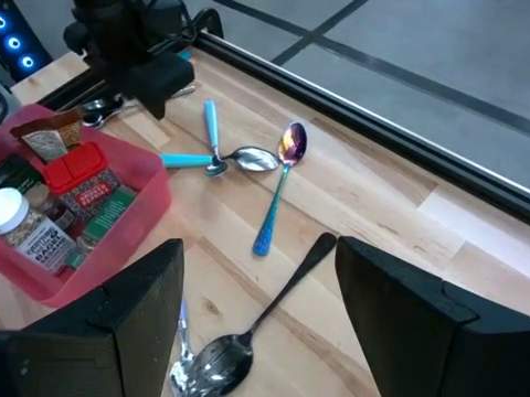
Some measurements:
camera range to the red packet at pixel (86, 184) (m) = 0.379
the white-lidded jar at pixel (3, 210) fingertip range (m) = 0.309
left or right the red packet at pixel (86, 184) = left
